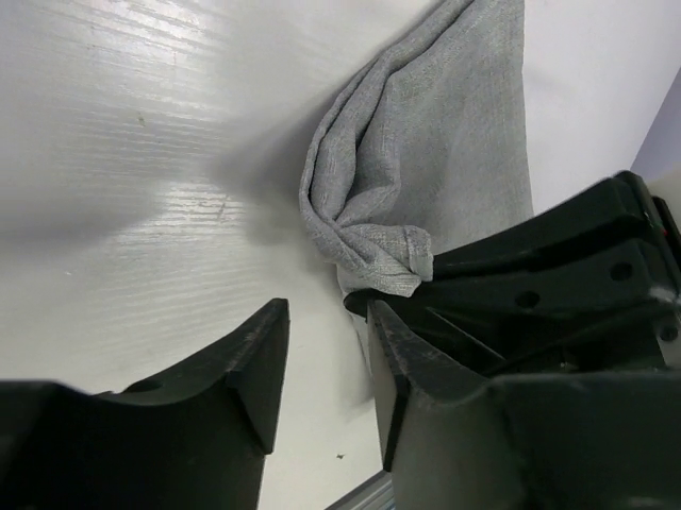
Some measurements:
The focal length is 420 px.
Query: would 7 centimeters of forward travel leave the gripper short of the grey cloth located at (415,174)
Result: Yep.
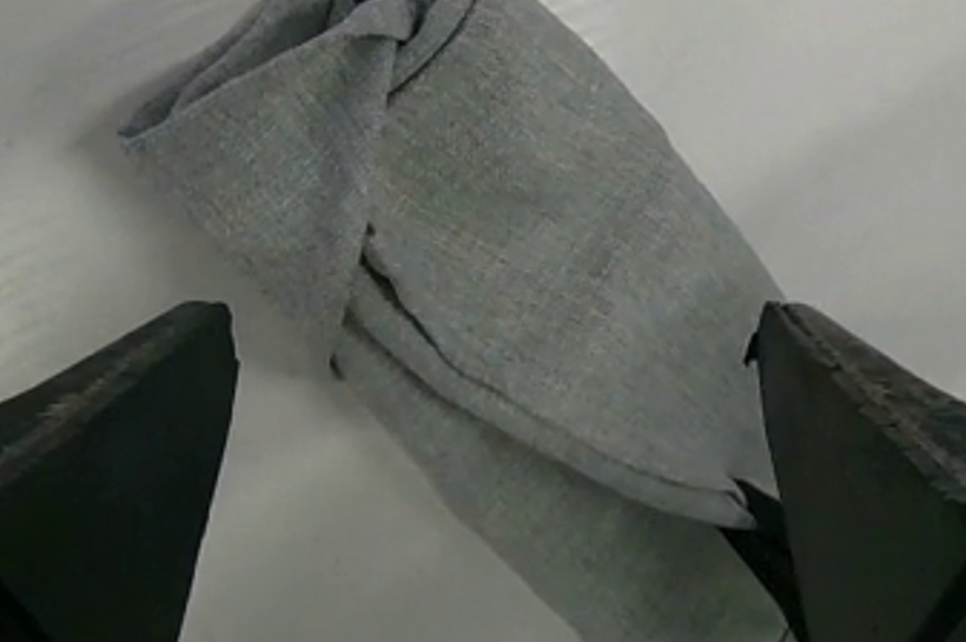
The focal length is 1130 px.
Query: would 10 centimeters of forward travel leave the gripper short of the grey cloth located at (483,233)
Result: Nope.
